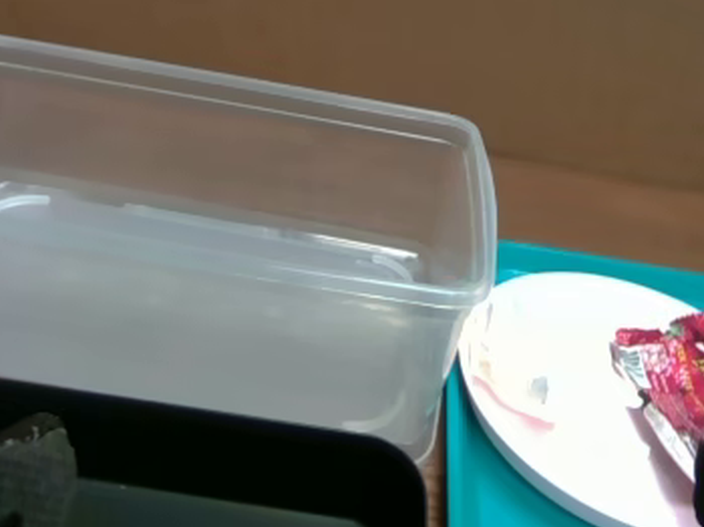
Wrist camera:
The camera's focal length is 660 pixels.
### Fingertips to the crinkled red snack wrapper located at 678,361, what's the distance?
29.2cm

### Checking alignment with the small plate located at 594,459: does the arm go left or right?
Right

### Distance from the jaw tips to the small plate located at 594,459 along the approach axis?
15.7cm

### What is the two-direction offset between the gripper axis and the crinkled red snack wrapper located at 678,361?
Right 15.2cm / down 14.3cm

